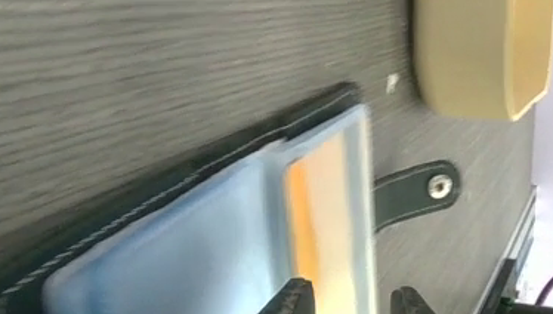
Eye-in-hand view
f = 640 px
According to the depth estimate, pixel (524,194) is 687mm from the camera.
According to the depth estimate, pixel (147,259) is 119mm from the camera.
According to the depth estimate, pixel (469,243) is 425mm from the camera.
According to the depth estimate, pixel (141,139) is 131mm from the camera.
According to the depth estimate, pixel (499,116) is 278mm from the camera.
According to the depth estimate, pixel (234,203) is 145mm from the camera.
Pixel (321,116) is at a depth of 195mm.
